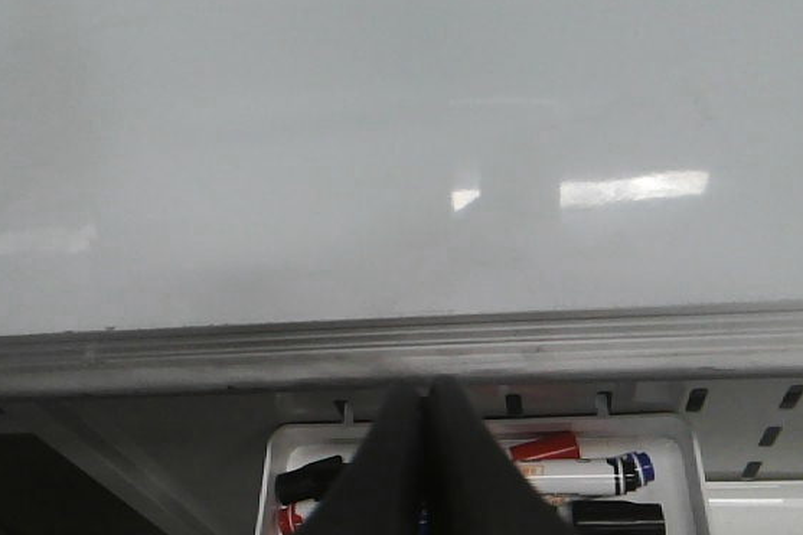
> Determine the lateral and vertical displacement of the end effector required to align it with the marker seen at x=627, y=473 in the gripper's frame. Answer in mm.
The gripper should go 90 millimeters to the right and 137 millimeters down.
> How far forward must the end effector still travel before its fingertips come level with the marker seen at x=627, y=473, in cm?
Still 16.0 centimeters.
